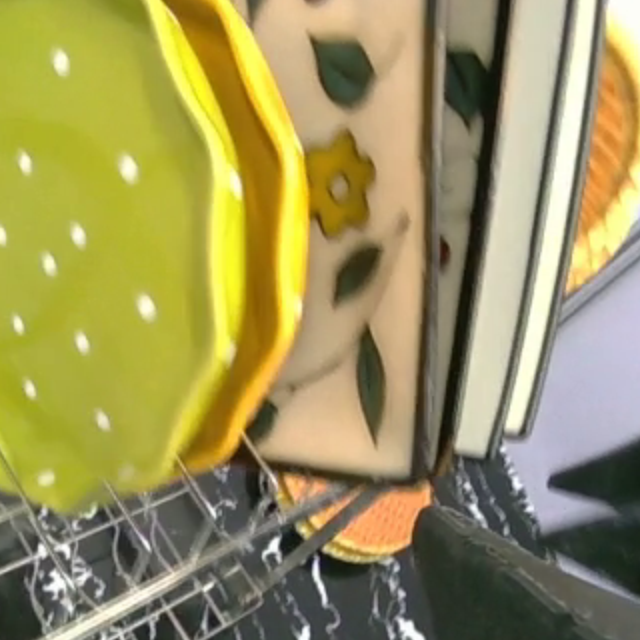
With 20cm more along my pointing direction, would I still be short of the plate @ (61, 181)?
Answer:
No
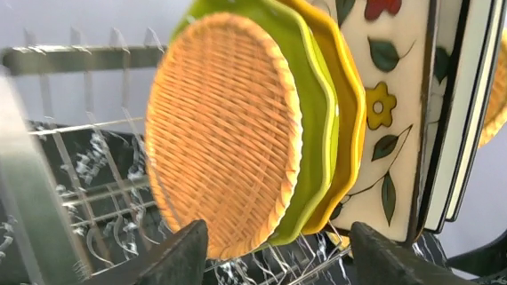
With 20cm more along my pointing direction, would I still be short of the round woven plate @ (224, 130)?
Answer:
No
